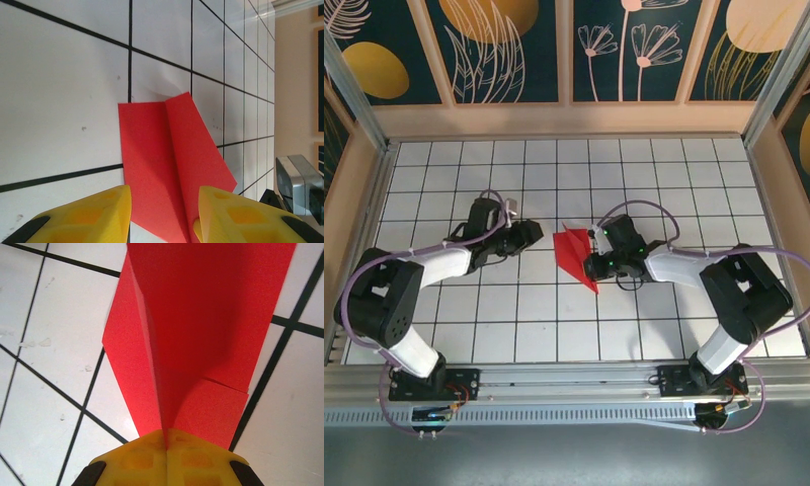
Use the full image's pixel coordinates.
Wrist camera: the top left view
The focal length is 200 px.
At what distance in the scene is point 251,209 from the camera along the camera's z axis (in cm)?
7.1

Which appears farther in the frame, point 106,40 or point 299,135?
point 299,135

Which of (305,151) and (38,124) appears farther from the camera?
(305,151)

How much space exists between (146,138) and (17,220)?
10.9cm

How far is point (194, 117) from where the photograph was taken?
185mm

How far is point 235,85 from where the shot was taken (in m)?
0.362

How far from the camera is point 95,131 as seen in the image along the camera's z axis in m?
0.146

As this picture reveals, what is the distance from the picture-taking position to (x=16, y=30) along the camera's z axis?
0.109 metres

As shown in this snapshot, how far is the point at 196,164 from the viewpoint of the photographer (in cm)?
19.1

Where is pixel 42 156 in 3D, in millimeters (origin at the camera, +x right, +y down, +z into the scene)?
(-71, 20, 119)

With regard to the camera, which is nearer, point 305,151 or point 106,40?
point 106,40

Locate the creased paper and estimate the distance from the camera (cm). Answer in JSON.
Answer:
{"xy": [167, 151], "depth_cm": 20.8}

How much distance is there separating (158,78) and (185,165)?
0.298 ft

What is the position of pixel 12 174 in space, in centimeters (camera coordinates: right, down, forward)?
(-8.1, 2.8, 10.8)

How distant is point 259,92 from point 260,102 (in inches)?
1.00

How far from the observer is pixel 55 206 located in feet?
0.412

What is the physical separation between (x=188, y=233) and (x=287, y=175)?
0.126 metres

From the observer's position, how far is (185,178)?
8.08 inches
